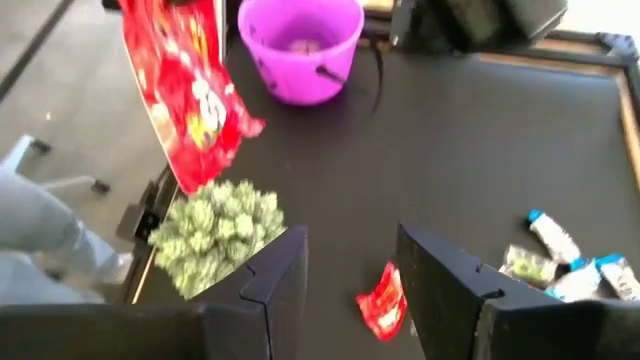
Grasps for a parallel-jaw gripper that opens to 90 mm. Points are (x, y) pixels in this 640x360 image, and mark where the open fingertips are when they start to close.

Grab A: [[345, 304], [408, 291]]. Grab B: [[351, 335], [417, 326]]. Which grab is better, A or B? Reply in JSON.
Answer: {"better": "A", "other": "slips"}

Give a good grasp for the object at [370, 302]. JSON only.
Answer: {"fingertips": [[355, 313], [400, 282]]}

